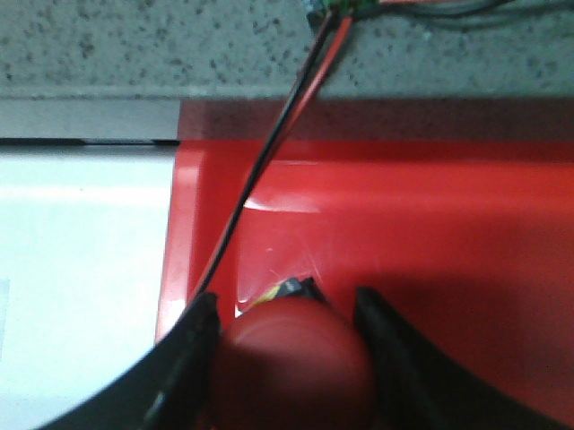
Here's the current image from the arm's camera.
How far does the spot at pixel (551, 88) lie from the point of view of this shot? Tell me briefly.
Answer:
Seen from the camera, the spot at pixel (551, 88) lies at a depth of 11.1 cm.
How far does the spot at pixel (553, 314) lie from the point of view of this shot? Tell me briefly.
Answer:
Seen from the camera, the spot at pixel (553, 314) lies at a depth of 17.9 cm.
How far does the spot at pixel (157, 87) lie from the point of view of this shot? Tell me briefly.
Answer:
Seen from the camera, the spot at pixel (157, 87) lies at a depth of 12.7 cm.
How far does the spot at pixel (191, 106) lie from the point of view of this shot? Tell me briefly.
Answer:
Seen from the camera, the spot at pixel (191, 106) lies at a depth of 13.0 cm.
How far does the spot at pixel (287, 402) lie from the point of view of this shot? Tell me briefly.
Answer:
Seen from the camera, the spot at pixel (287, 402) lies at a depth of 8.6 cm.
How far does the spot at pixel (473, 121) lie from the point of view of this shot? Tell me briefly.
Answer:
Seen from the camera, the spot at pixel (473, 121) lies at a depth of 13.0 cm.
